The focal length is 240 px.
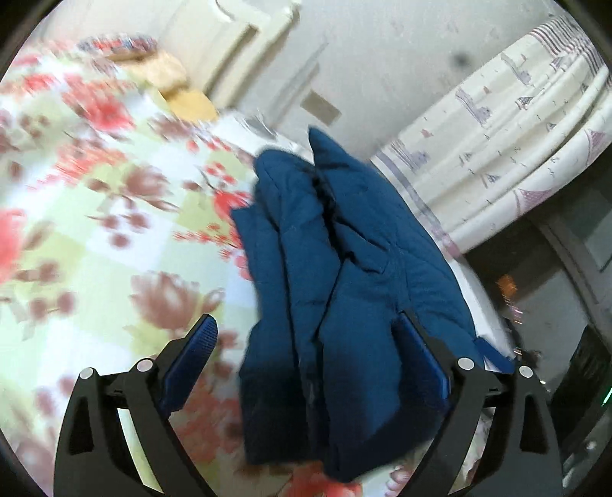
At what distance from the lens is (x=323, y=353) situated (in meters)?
0.10

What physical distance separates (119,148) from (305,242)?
21.8cm

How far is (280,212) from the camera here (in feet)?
0.57

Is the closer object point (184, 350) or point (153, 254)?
point (184, 350)

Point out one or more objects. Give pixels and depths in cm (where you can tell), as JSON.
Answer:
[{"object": "white headboard", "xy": [245, 42]}, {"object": "floral bed sheet", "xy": [96, 229]}, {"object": "dark blue quilted jacket", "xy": [344, 275], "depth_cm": 13.2}]

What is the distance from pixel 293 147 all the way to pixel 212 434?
921 millimetres

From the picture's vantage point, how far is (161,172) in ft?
0.63

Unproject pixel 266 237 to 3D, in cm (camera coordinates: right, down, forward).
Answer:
(-3.2, -1.1, 18.2)

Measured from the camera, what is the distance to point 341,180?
17.0 centimetres

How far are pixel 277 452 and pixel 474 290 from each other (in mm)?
699

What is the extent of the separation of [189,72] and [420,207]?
105.4 centimetres

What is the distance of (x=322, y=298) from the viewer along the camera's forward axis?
0.13 meters

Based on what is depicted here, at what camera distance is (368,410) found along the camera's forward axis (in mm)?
83

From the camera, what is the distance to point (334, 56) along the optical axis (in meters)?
0.73

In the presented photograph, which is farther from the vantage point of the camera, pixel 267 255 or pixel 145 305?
pixel 267 255

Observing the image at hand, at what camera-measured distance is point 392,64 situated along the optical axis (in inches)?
29.65

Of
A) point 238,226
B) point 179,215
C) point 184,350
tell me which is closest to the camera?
point 184,350

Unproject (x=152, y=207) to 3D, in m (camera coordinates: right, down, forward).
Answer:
(-0.129, -0.037, 0.163)
